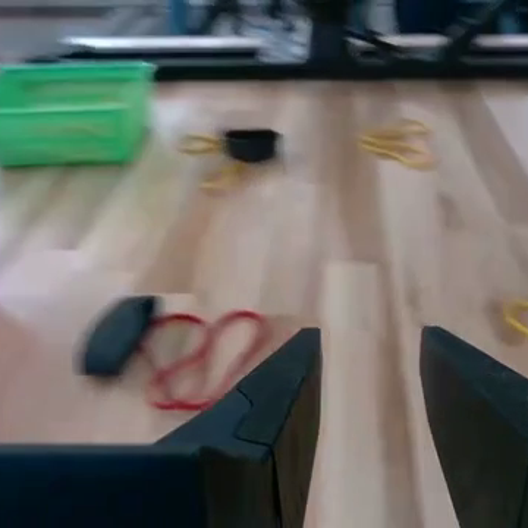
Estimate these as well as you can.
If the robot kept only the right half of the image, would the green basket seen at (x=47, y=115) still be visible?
no

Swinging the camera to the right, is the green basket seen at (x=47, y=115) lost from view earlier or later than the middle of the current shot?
earlier

